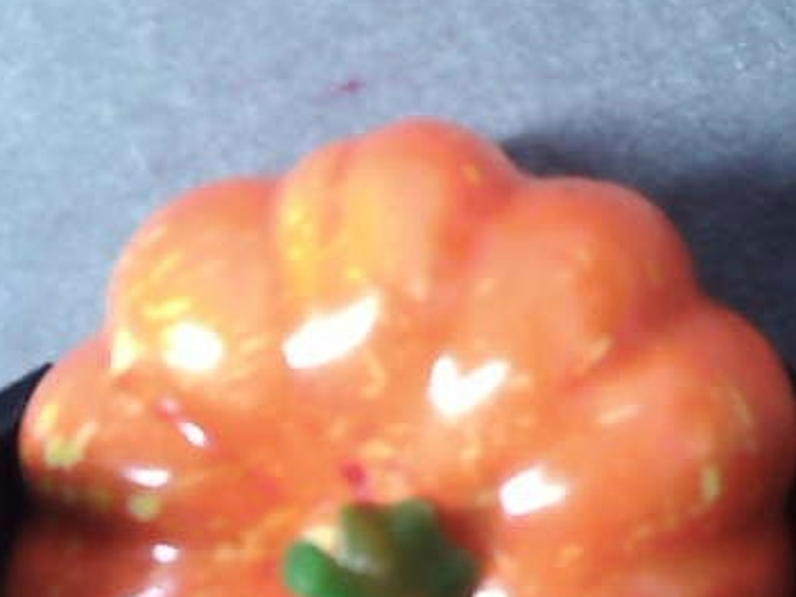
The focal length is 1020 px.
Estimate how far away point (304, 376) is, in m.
0.085
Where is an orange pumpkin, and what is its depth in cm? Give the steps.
Location: (412, 417)
Edge pixels: (30, 407), (794, 407)
Span in the image = 794 - 30 = 764 px
Actual span ≈ 6.9 cm
Depth = focal length * actual span / span in the image = 1020 * 6.9 / 764 = 9.2 cm
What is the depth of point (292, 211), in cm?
9.2
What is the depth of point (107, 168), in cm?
14.6
